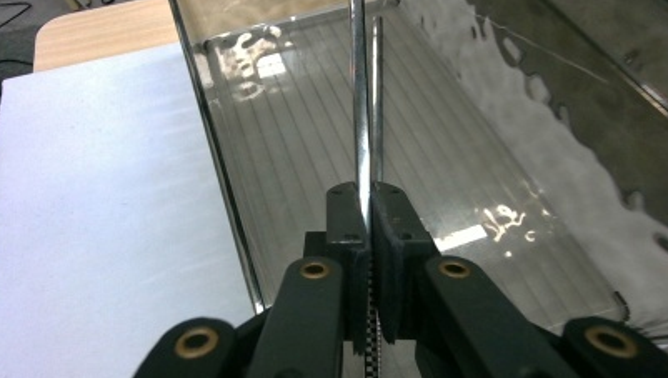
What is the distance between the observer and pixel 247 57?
0.24 m

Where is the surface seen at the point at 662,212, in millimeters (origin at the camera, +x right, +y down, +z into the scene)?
(124, 9, 136)

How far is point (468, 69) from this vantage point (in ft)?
0.71

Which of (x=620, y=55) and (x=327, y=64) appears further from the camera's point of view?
(x=327, y=64)

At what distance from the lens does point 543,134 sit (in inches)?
7.02

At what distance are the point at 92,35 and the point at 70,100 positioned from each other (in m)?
0.10

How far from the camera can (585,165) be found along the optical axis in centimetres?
16.1

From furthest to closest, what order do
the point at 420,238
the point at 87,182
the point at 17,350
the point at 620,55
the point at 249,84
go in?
1. the point at 249,84
2. the point at 87,182
3. the point at 620,55
4. the point at 17,350
5. the point at 420,238

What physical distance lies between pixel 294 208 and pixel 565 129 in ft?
0.44

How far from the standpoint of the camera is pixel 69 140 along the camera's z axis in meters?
0.21

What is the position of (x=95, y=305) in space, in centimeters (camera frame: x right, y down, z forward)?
(-10.9, 5.3, 16.4)

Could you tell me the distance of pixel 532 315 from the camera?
6.42 inches

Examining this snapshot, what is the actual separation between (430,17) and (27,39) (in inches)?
61.85

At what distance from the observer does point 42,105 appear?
0.738ft

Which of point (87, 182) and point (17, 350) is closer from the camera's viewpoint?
point (17, 350)

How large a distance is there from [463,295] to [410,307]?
19 mm

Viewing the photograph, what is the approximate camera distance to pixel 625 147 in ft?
0.46
